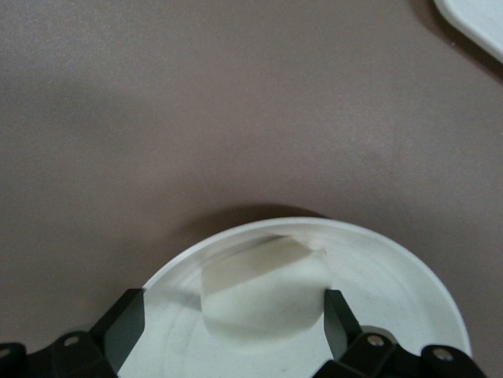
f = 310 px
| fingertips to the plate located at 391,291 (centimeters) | 9.2 |
